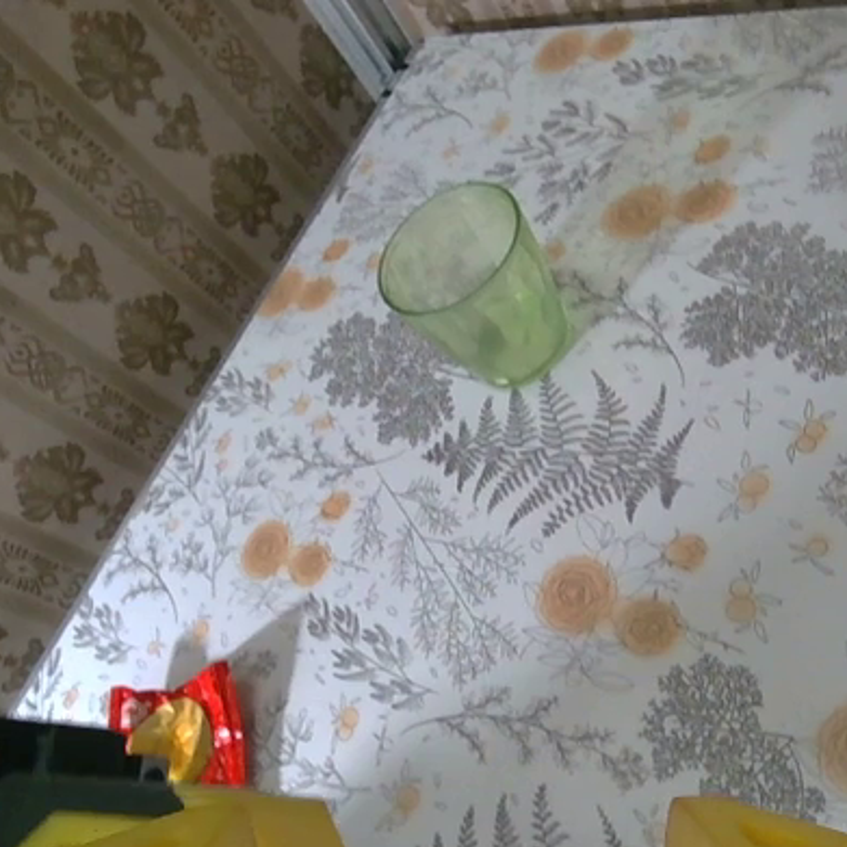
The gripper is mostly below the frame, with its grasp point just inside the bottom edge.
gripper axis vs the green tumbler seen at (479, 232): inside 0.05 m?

yep

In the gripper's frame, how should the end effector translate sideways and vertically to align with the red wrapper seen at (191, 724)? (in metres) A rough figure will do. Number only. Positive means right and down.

-0.15, 0.24

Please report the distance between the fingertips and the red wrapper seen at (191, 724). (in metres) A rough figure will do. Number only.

0.43

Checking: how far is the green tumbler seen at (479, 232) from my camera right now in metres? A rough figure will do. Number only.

0.45

